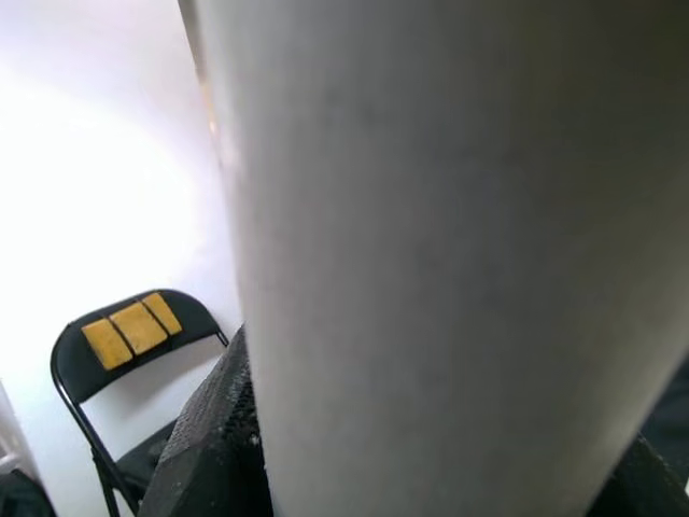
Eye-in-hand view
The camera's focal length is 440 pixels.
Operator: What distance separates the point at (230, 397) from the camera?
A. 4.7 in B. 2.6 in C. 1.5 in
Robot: B
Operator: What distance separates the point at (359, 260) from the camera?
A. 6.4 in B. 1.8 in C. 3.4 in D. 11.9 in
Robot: B
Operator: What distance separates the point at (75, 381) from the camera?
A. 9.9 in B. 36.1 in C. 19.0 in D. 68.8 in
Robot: B
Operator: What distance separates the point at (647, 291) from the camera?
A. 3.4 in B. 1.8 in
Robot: B
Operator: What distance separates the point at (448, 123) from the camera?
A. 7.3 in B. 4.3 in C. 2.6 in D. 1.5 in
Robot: D
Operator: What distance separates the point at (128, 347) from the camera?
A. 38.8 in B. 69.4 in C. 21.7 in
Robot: A
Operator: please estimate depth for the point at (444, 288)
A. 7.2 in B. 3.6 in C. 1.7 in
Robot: C
